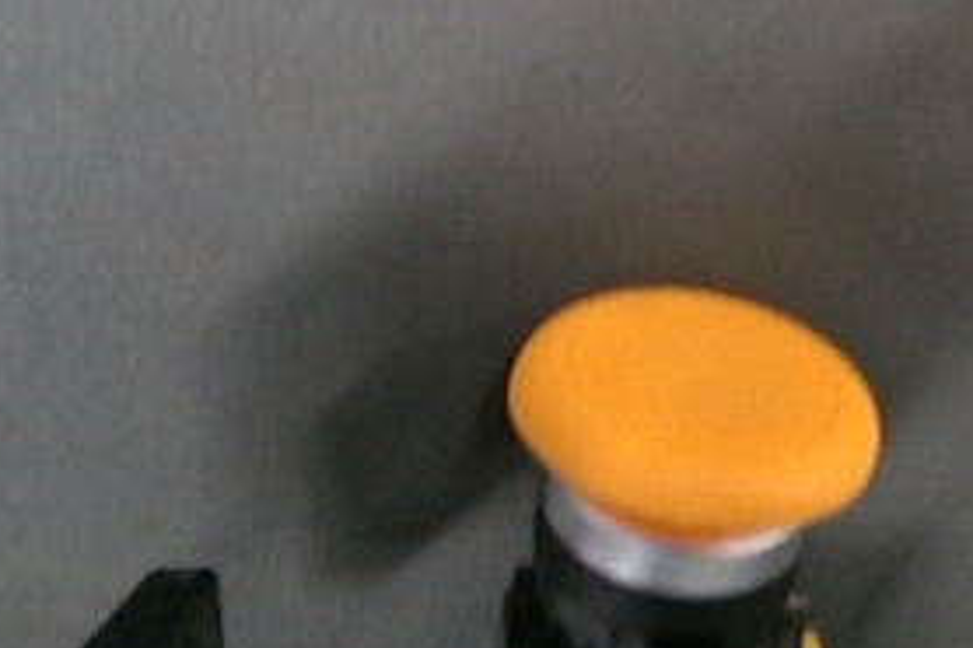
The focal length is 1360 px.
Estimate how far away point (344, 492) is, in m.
0.159
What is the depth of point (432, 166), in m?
0.148
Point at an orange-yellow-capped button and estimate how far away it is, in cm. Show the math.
Location: (698, 415)
Edges: (512, 415), (876, 415)
Size in the image = 876 - 512 = 364 px
True size ~ 3.7 cm
Distance from the camera = focal length * true size / size in the image = 1360 * 3.7 / 364 = 13.8 cm
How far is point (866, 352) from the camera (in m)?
0.162
